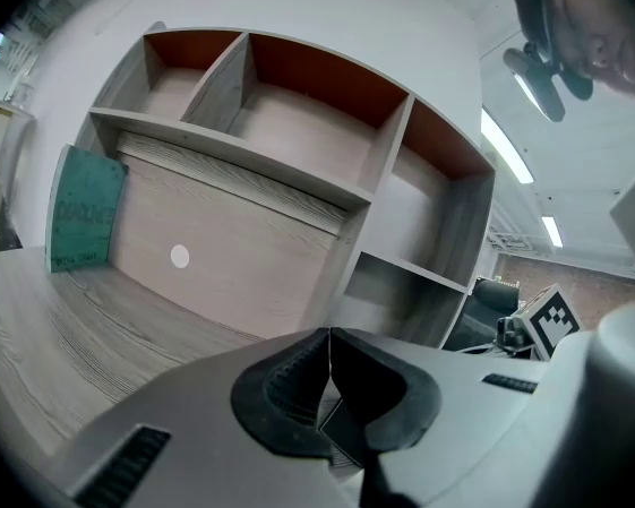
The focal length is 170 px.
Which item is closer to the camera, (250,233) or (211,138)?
(211,138)

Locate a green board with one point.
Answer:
(84, 212)

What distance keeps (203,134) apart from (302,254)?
260 millimetres

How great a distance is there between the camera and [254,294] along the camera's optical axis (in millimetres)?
344

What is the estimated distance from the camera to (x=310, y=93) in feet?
0.919

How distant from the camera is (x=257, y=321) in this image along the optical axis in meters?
0.351

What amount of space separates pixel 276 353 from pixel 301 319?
291mm

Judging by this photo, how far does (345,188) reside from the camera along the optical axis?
21.0 centimetres

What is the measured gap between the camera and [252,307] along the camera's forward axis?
347mm

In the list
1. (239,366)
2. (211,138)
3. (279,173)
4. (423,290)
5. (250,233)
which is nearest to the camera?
(239,366)

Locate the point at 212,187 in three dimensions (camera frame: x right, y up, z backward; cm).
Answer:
(-21.3, 13.3, -30.3)

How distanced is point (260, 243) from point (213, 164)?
0.185m

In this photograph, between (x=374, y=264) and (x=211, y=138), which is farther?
(x=374, y=264)

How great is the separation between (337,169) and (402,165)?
15.9 cm

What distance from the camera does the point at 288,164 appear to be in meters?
0.197

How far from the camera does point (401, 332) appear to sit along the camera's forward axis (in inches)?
15.27

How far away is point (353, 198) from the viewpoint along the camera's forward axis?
0.231 meters

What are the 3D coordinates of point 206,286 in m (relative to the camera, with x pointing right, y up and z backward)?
(-0.238, -0.071, -0.332)
